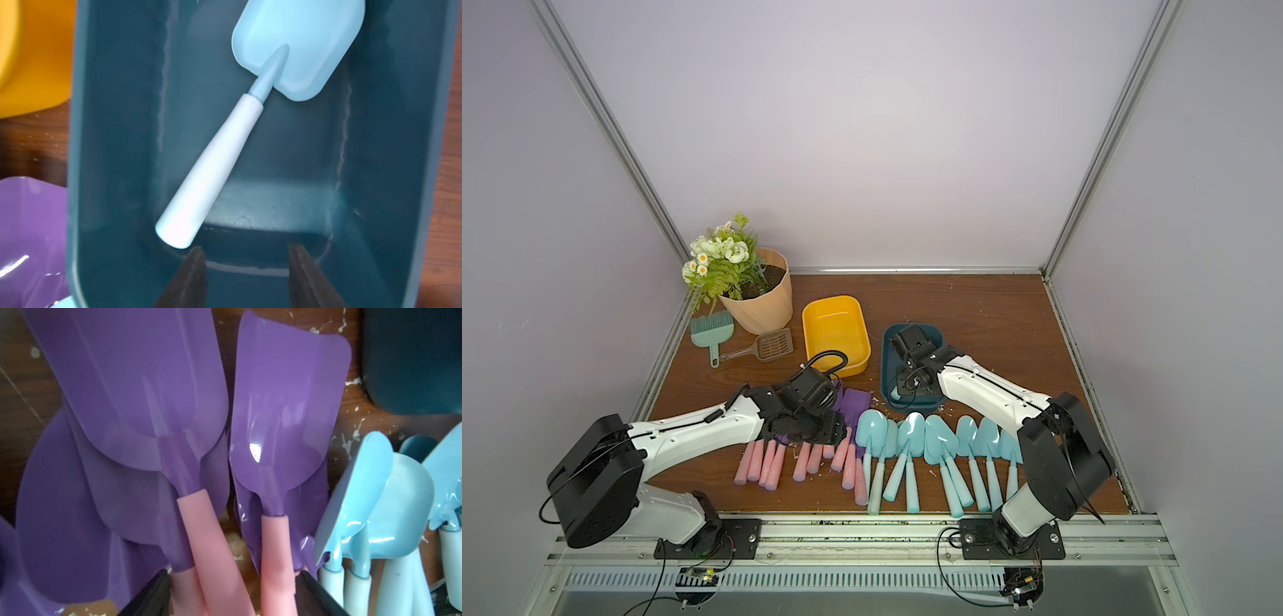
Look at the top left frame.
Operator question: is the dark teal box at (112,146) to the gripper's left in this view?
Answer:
yes
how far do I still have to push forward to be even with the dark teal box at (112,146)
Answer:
I'd say 2in.
